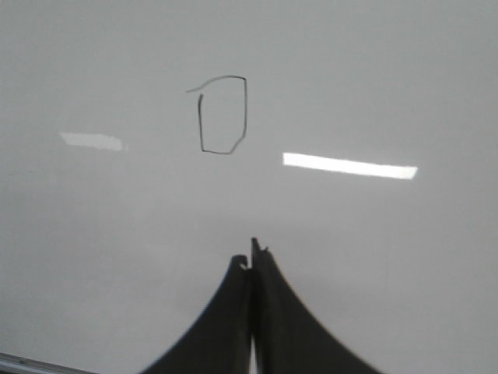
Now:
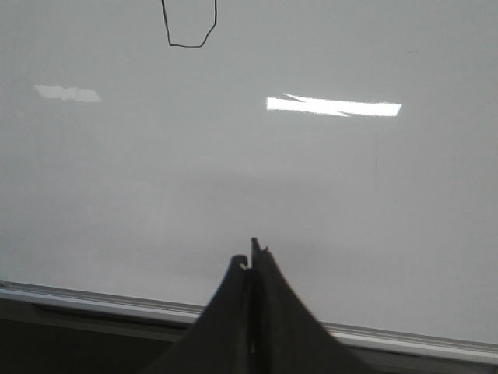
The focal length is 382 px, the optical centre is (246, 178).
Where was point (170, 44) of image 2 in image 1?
[203, 149]
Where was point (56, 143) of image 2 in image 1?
[92, 232]
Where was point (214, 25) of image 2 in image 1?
[243, 136]
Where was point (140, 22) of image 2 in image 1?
[178, 130]
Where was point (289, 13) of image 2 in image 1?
[310, 130]
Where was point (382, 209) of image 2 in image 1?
[395, 319]
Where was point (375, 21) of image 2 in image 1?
[388, 142]
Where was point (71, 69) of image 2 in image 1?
[113, 167]
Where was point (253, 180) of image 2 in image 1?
hidden
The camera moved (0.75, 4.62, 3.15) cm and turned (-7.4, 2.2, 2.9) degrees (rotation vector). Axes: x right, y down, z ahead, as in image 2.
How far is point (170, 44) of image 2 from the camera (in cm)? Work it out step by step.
In image 1: (203, 149)
Lens distortion: small
Corrected for the turn = (203, 149) rotated by (7.4, -2.2, -2.9) degrees = (184, 101)
Parallax in y = 101 - 44 = 57 px
Pixels from centre = 101 - 178 = -77 px
Depth = (focal length * move down - pixels from centre * move ahead) / parallax = (382 * 4.62 - (-77) * 3.15) / 57 = (1764.84 - (-242.55)) / 57 = 2007.39 / 57 = 35.2 cm
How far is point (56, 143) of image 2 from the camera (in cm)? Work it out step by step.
In image 1: (92, 232)
Lens distortion: small
Corrected for the turn = (92, 232) rotated by (7.4, -2.2, -2.9) degrees = (78, 191)
Parallax in y = 191 - 143 = 48 px
Pixels from centre = 191 - 178 = 13 px
Depth = (focal length * move down - pixels from centre * move ahead) / parallax = (382 * 4.62 - 13 * 3.15) / 48 = (1764.84 - 40.95) / 48 = 1723.89 / 48 = 35.9 cm
